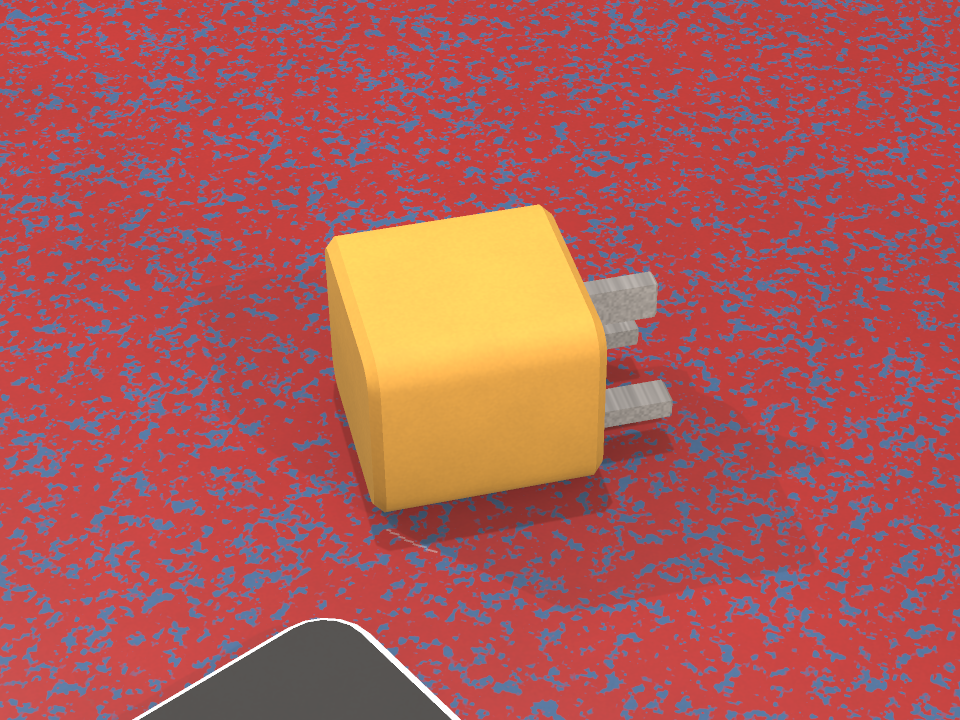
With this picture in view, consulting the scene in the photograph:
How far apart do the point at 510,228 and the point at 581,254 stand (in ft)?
0.19

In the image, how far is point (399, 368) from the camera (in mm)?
371

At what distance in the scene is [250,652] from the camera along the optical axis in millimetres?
359

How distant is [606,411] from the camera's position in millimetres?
399

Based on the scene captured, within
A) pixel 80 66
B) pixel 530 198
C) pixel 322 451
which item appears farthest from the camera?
pixel 80 66

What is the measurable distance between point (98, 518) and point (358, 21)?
18.0 centimetres

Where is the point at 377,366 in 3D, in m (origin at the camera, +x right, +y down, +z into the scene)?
(-0.018, 0.001, 0.371)

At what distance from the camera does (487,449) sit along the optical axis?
15.20 inches

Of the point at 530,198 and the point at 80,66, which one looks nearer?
the point at 530,198

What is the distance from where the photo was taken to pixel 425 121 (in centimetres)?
49.4

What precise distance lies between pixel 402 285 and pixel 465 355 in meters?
0.02

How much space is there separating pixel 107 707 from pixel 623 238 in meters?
0.16

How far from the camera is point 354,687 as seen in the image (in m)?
0.35

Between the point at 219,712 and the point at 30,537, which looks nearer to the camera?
the point at 219,712

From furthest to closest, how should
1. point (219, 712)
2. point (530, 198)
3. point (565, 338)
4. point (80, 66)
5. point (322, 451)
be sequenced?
point (80, 66), point (530, 198), point (322, 451), point (565, 338), point (219, 712)

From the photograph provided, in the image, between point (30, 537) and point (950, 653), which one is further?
point (30, 537)

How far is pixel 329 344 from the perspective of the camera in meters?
0.43

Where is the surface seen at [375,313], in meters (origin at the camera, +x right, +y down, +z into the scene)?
(-0.019, -0.008, 0.380)

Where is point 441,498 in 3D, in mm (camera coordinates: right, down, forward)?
(-7, 26, 392)

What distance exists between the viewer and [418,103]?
1.639 feet

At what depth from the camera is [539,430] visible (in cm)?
38.6

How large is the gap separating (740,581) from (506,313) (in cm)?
6.4

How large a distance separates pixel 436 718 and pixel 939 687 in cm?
8.7
